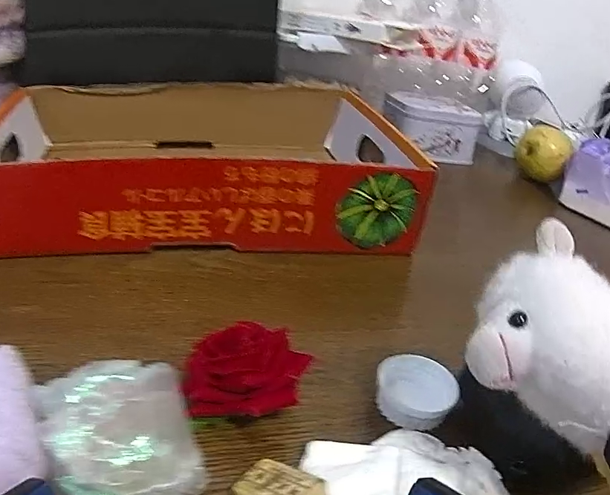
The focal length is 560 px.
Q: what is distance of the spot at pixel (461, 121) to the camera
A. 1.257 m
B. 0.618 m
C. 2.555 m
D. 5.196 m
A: B
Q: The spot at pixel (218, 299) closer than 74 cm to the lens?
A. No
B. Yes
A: B
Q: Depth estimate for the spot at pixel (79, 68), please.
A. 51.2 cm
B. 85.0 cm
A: A
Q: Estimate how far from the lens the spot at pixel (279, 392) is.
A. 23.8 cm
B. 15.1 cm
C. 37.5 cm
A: A
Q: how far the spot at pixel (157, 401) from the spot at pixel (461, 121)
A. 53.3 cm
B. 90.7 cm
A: A
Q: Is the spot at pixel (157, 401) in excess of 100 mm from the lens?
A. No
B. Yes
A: B
